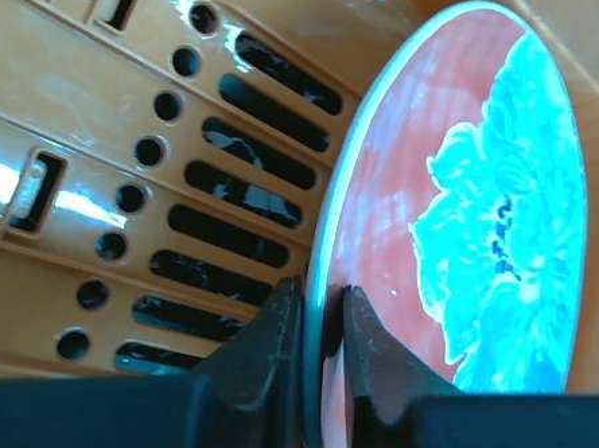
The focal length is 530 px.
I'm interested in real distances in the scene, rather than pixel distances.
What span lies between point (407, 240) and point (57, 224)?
0.115m

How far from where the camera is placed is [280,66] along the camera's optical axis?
7.60 inches

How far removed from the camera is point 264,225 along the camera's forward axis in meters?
0.193

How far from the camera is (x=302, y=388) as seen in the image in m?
0.118

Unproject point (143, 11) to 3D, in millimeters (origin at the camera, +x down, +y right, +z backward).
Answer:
(-65, -47, -162)

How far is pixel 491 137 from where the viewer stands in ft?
0.719

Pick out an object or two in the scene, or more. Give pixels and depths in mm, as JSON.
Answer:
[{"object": "plate", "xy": [493, 197], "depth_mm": 229}]

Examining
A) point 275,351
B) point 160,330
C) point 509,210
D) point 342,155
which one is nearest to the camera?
point 275,351

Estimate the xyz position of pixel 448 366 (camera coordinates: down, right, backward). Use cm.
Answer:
(6.1, 6.4, -22.0)

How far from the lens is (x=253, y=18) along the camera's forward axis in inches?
7.16

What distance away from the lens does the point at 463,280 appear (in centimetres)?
22.4

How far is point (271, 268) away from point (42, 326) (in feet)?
0.254

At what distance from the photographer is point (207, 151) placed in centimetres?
17.9

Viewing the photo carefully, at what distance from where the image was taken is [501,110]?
216 millimetres

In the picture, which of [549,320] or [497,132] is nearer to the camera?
[497,132]

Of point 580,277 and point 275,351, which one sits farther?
point 580,277

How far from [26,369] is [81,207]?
1.91 inches
